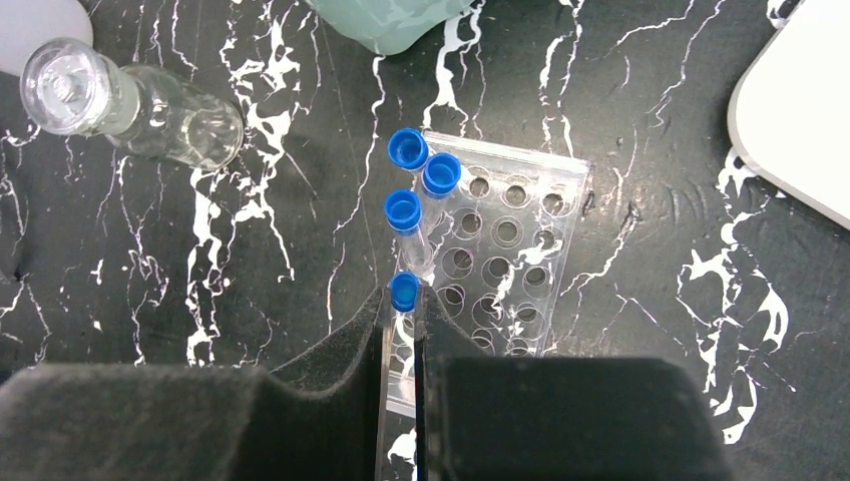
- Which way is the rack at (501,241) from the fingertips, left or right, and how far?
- For the rack at (501,241): 5cm right.
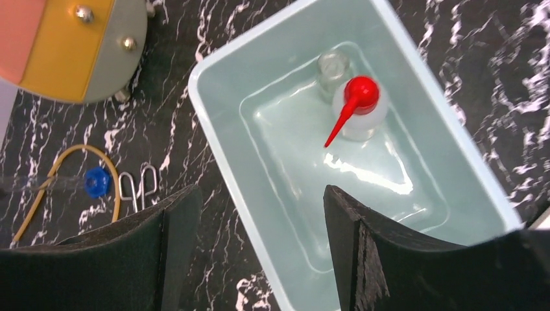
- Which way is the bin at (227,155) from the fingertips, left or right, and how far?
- For the bin at (227,155): 4cm left.
